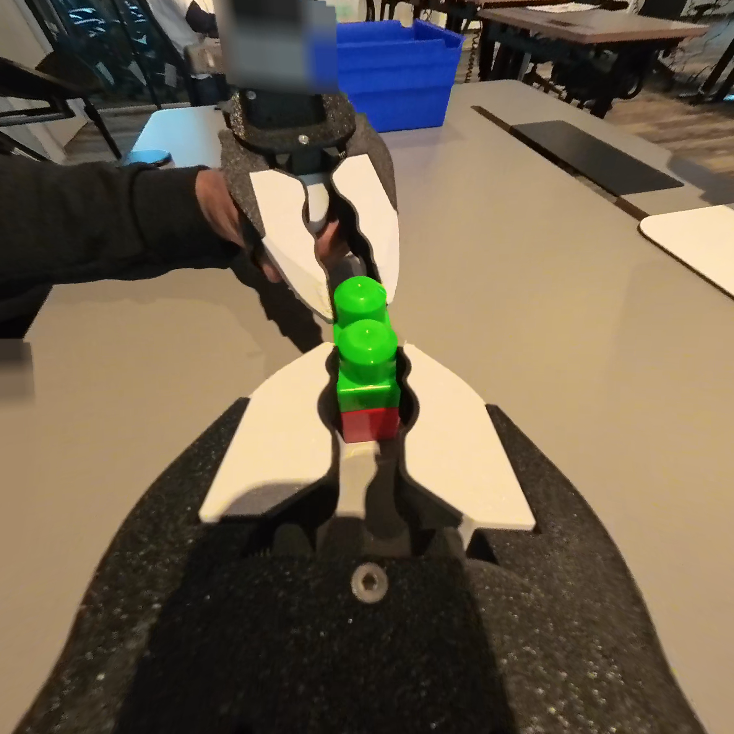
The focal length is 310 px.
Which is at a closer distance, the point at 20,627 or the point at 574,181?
the point at 20,627

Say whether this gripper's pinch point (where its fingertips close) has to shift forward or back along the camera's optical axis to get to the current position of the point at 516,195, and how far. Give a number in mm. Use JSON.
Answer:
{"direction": "forward", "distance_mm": 227}

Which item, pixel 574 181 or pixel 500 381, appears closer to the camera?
pixel 500 381

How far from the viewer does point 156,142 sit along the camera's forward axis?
0.491 meters

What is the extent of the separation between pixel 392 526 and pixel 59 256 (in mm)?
333

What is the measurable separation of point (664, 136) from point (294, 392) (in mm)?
4049

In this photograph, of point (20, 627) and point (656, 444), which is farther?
point (656, 444)

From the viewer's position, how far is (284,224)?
0.542 feet

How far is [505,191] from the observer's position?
0.376 m

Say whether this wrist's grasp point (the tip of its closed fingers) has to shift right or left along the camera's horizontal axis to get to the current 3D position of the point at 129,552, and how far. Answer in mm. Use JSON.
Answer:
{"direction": "left", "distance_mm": 42}

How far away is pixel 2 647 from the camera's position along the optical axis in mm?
133

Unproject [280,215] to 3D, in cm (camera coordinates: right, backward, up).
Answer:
(-4.7, -16.6, 8.2)

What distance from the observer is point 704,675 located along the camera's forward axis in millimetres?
124

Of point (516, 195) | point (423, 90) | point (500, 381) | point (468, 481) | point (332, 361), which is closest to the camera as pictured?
point (468, 481)

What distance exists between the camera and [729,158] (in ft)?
7.606

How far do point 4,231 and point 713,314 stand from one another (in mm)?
558

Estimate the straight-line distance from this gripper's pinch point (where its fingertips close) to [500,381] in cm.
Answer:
11.7

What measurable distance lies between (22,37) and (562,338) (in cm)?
434.6

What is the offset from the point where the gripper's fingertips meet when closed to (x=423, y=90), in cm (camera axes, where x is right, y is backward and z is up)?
(8.4, -31.8, 40.3)

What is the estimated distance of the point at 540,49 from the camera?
1950 millimetres

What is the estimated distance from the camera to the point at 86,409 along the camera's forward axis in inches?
7.99

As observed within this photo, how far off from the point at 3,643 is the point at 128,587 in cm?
16.8

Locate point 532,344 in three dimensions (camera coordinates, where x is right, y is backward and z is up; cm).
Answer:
(12.4, -23.1, 1.7)

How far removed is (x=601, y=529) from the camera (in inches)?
2.37

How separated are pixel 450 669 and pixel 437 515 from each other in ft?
0.091

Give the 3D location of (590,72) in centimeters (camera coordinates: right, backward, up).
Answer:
(142.0, -196.0, 187.5)

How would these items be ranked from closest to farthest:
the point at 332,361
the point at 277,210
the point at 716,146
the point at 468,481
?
the point at 468,481 → the point at 332,361 → the point at 277,210 → the point at 716,146
